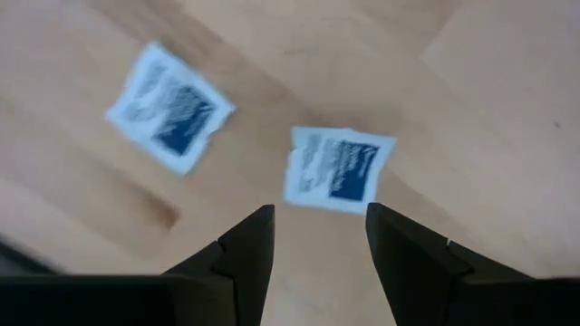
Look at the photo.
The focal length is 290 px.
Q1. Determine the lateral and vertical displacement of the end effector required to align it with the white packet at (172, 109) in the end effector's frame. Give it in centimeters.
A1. left: 7.0 centimeters and up: 3.0 centimeters

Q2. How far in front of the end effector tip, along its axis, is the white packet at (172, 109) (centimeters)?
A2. 5.1 centimeters

